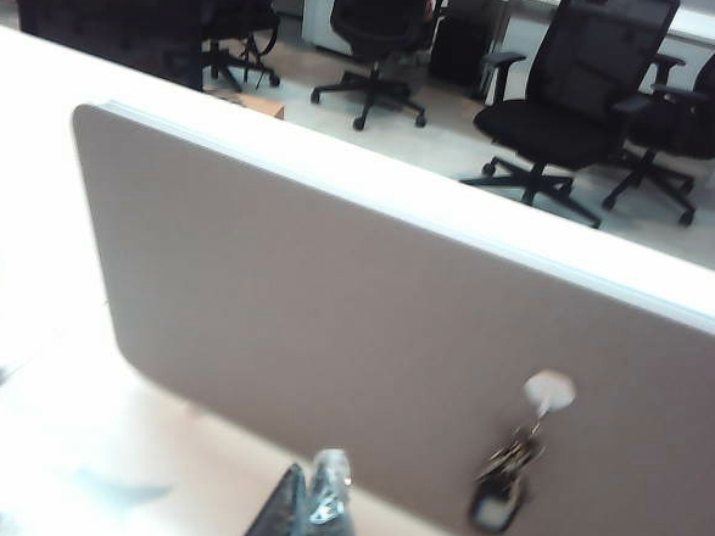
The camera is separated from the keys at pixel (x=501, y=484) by 45 cm.
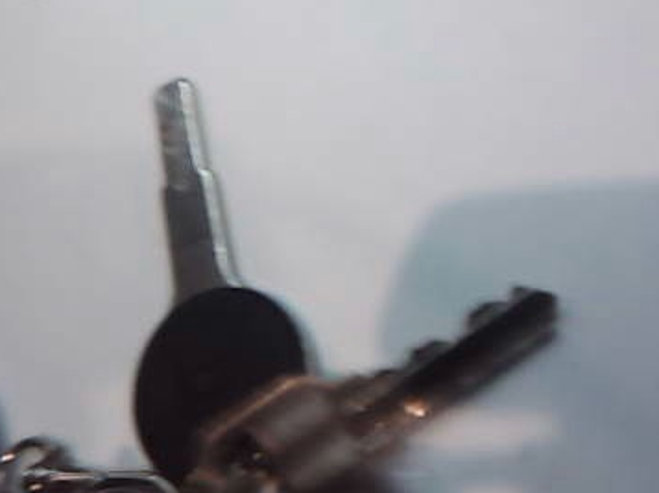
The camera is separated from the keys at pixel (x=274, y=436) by 11 cm.
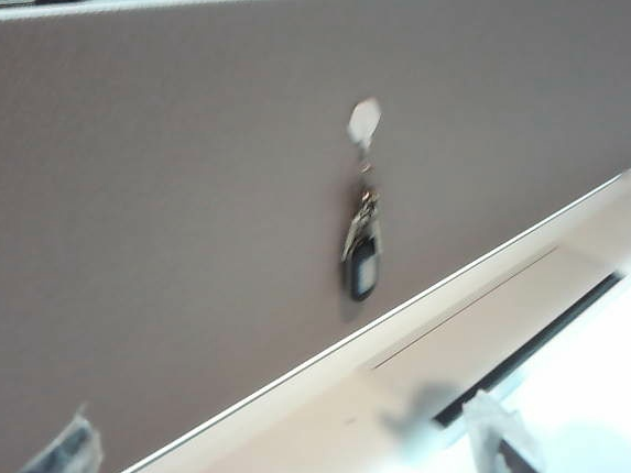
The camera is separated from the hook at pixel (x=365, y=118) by 39 cm.
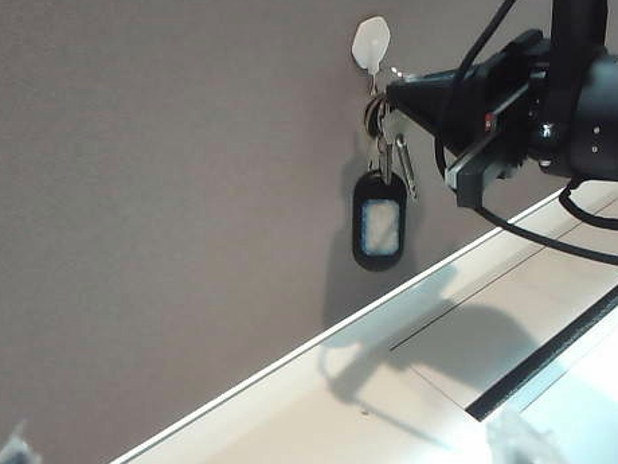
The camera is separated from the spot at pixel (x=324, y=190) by 41 cm.
